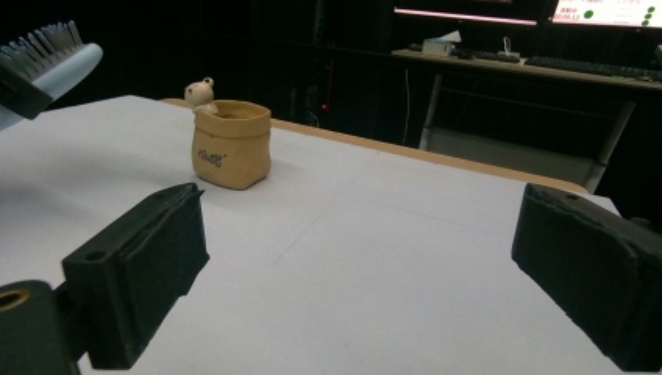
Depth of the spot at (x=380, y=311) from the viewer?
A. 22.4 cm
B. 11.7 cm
A
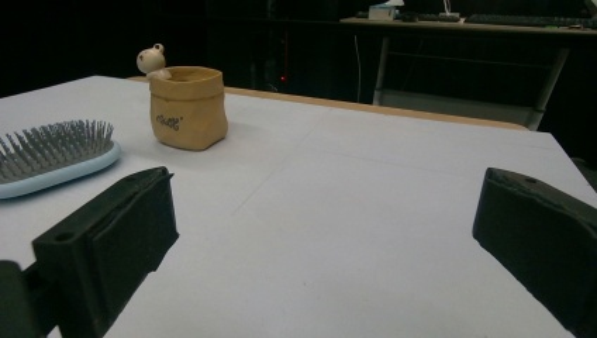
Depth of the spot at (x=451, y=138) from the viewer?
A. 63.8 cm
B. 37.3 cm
B
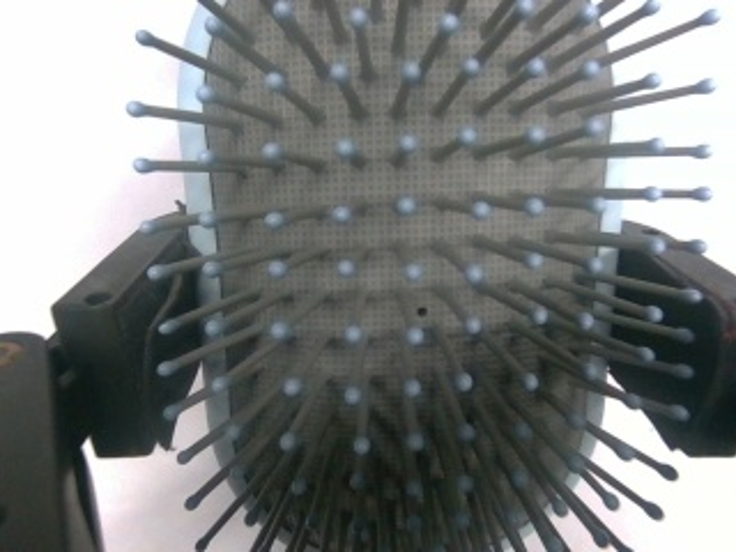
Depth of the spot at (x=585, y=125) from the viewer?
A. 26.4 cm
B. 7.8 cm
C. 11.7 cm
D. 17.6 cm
B
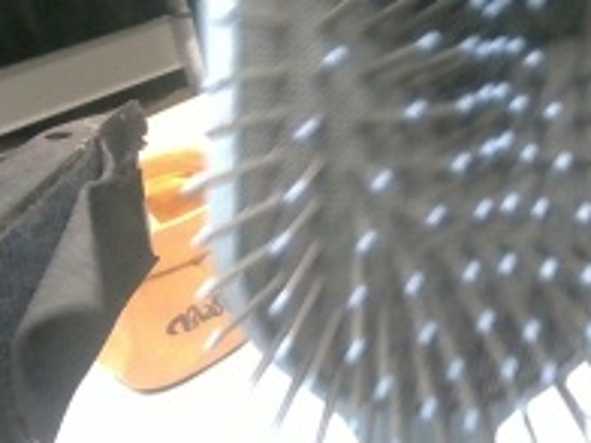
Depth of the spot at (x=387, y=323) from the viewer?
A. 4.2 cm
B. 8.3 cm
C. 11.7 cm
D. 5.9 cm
B
